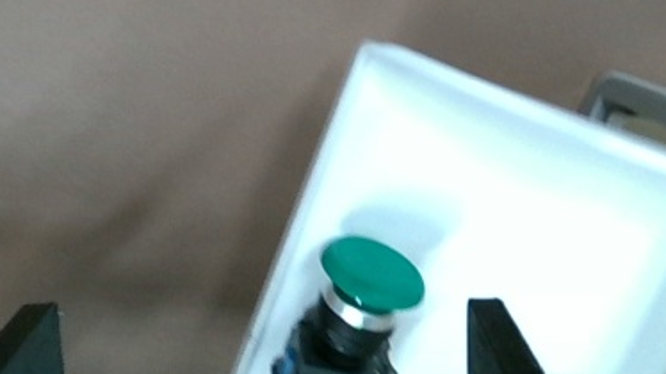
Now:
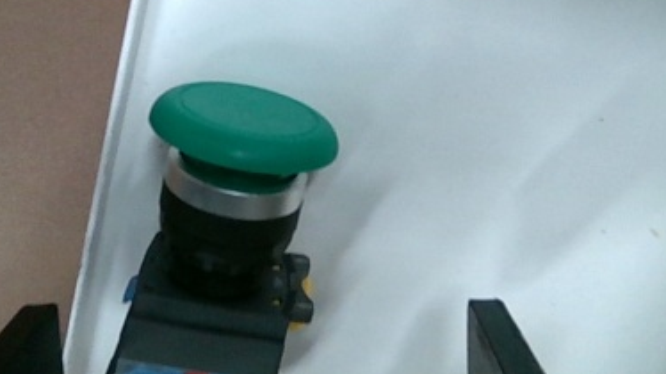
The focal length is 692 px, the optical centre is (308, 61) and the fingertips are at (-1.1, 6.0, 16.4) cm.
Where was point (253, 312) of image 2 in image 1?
out of view
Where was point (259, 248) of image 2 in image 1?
[370, 343]
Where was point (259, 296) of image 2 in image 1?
[367, 368]
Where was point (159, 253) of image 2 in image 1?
[310, 337]
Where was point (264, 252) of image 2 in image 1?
[373, 345]
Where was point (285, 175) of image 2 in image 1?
[391, 308]
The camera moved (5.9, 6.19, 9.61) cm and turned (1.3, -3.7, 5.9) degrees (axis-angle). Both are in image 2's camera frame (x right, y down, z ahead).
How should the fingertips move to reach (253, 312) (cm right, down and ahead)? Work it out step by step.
Match in image 1: out of view, so can't triangulate
Estimated depth ~ 15.3 cm
Right of the camera = (x - centre x) * depth / focal length = (253 - 308) * 15.3 / 692 = -1.2 cm
Down from the camera = (y - centre y) * depth / focal length = (312 - 61) * 15.3 / 692 = 5.5 cm
From the fingertips = (right, down, depth) - fingertips = (-1.2, 5.5, 15.3) - (-1.1, 6.0, 16.4) = (-0.1, -0.5, -1.1) cm
Would closing now pinch that exact spot? yes
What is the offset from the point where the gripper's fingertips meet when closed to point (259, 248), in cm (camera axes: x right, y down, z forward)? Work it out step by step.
Match in image 1: (370, 343)
Lens distortion: small
Without the rotation = (370, 343) rotated by (-1.3, 3.7, -5.9) degrees = (446, 354)
Disparity in x = 446 - 259 = 187 px
Pixels from centre = 446 - 308 = 138 px
Depth = (focal length * move right - pixels from centre * move ahead) / disparity = (692 * 5.9 - 138 * 9.61) / 187 = (4082.8 - 1326.18) / 187 = 2756.62 / 187 = 14.7 cm
Right of the camera = (x - centre x) * depth / focal length = (259 - 308) * 14.7 / 692 = -1.0 cm
Down from the camera = (y - centre y) * depth / focal length = (248 - 61) * 14.7 / 692 = 4.0 cm
From the fingertips = (right, down, depth) - fingertips = (-1.0, 4.0, 14.7) - (-1.1, 6.0, 16.4) = (0.1, -2.0, -1.7) cm
Would closing now pinch that exact spot? no
